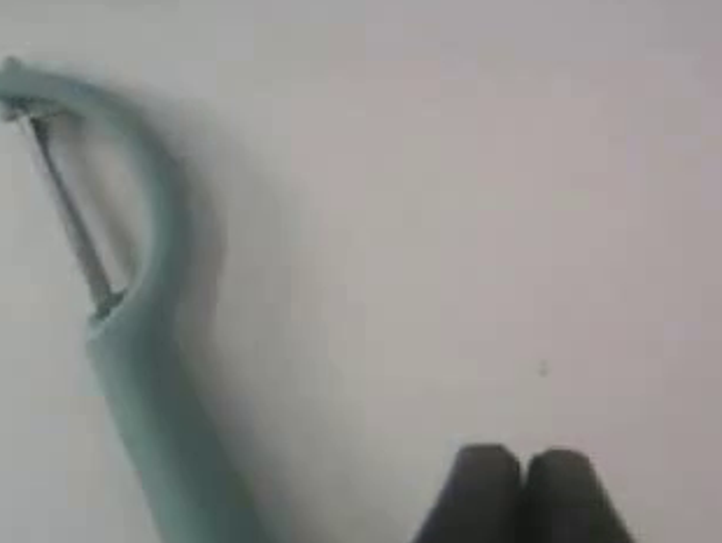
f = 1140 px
depth of the point at (285, 320) (cm) = 26.7
Euclidean the point at (501, 122)–the peeler at (154, 390) (cm) = 9.9
the peeler at (154, 390) camera distance (cm) = 26.7
the point at (501, 122) depth estimate (cm) = 25.7
sensor-to-point at (124, 115) distance (cm) = 27.5
camera range to the point at (609, 47) (cm) = 25.2
the point at (576, 294) distance from viewpoint (cm) = 25.3
